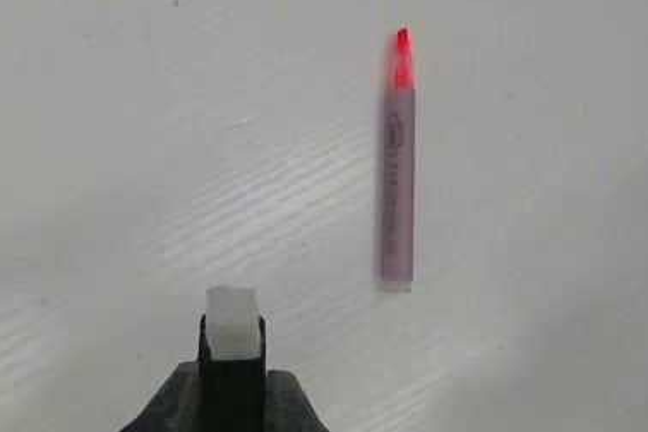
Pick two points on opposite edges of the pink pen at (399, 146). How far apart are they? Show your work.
True size ≈ 10.4 cm
Edge pixels: (396, 290), (402, 30)
Size in pixels = √((402 − 396)² + (290 − 30)²) = 260 px
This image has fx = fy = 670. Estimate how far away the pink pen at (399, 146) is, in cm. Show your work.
Distance from the camera = focal length × true size ÷ size in pixels = 670 × 10.4 ÷ 260 = 26.8 cm
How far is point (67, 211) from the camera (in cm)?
23.7
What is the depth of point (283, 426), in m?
0.104
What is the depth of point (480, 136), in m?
0.279
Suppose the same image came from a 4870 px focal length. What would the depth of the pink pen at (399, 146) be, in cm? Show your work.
Distance from the camera = focal length × true size ÷ size in pixels = 4870 × 10.4 ÷ 260 = 194.8 cm
